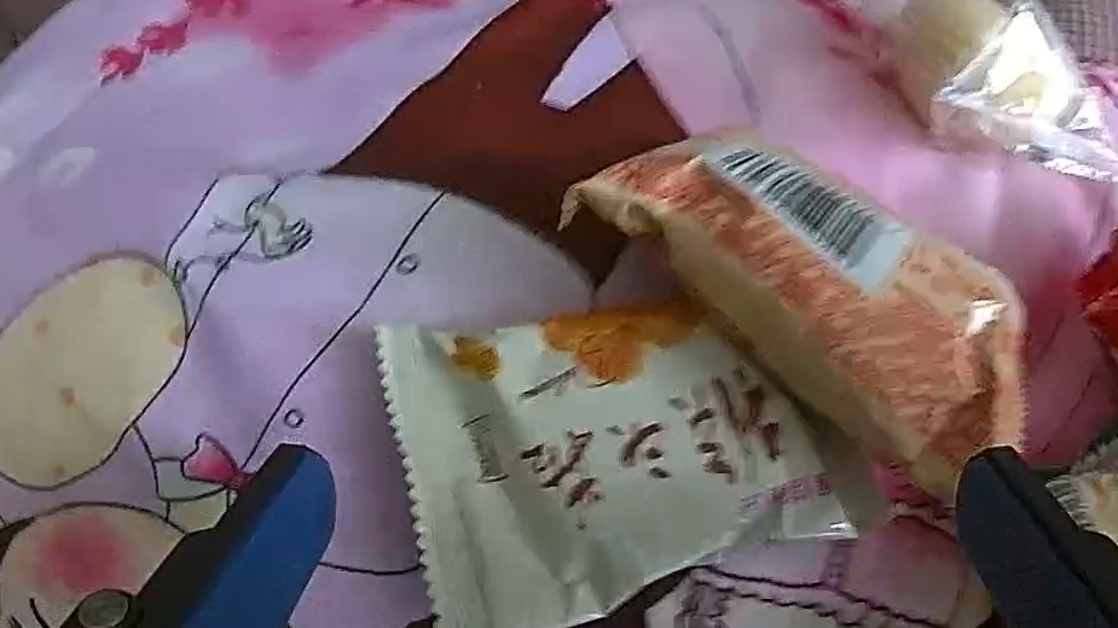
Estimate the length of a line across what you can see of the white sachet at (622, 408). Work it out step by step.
Actual span ≈ 5.2 cm
Edge pixels: (600, 309), (661, 578)
Span in pixels = √((661 - 600)² + (578 - 309)²) = 276 px
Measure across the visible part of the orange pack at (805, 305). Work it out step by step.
Actual span ≈ 3.7 cm
Edge pixels: (760, 363), (882, 207)
Span in pixels = √((882 - 760)² + (363 - 207)²) = 198 px
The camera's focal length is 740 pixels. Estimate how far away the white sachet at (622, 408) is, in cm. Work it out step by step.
Distance from the camera = focal length × actual span / span in pixels = 740 × 5.2 / 276 = 13.9 cm
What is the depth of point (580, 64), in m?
0.214
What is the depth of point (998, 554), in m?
0.090
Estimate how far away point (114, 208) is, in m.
0.164
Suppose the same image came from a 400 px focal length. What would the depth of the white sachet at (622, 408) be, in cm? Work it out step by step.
Distance from the camera = focal length × actual span / span in pixels = 400 × 5.2 / 276 = 7.5 cm
